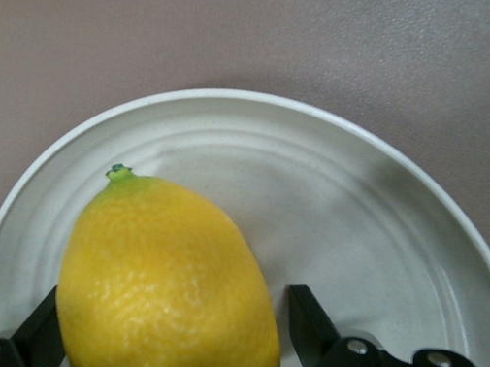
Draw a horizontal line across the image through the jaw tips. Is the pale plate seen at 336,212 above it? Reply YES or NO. YES
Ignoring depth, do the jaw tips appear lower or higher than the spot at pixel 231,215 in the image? Lower
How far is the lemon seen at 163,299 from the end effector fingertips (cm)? About 7 centimetres
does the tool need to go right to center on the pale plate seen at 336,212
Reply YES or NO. YES
